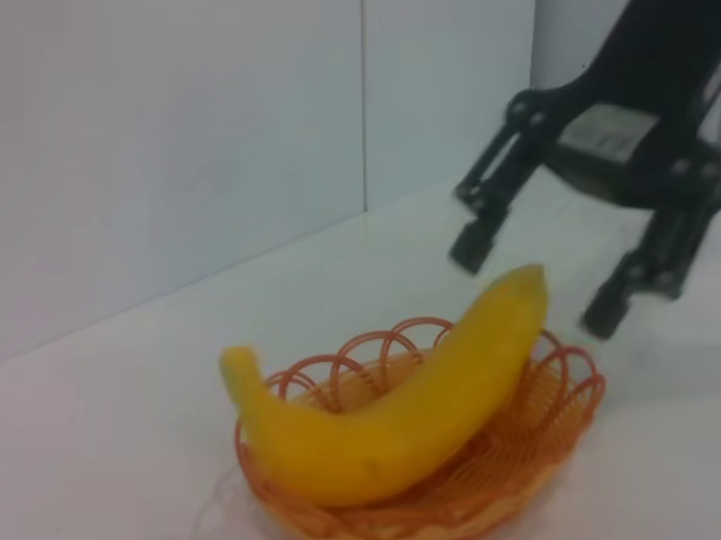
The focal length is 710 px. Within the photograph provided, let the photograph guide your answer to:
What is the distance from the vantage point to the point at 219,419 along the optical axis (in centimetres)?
37.6

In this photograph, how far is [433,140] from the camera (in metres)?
0.76

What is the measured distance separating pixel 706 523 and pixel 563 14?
721 mm

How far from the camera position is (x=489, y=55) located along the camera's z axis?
803mm

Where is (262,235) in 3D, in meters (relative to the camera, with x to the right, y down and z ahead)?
(-0.081, -0.029, 0.587)

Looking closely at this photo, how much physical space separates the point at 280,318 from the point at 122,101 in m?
0.17

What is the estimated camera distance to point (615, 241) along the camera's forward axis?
0.61 meters

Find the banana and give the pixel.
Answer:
(419, 412)

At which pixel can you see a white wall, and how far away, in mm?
[163,133], 478 mm

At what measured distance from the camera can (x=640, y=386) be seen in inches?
15.67

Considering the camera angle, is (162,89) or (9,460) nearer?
(9,460)

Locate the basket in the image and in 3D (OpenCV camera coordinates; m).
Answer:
(571, 400), at (0.097, 0.060, 0.328)

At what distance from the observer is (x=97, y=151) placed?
0.44 metres

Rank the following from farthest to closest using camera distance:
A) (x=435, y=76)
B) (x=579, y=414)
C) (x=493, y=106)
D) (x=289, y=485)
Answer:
(x=493, y=106) → (x=435, y=76) → (x=579, y=414) → (x=289, y=485)

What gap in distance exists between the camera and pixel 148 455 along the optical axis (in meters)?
0.35

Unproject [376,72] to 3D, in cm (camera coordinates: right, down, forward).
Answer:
(1.5, -18.0, 64.9)

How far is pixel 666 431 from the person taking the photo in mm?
360

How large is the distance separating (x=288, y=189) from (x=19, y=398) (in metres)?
0.27

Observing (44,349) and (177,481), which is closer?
(177,481)

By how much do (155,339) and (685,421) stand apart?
0.32 metres
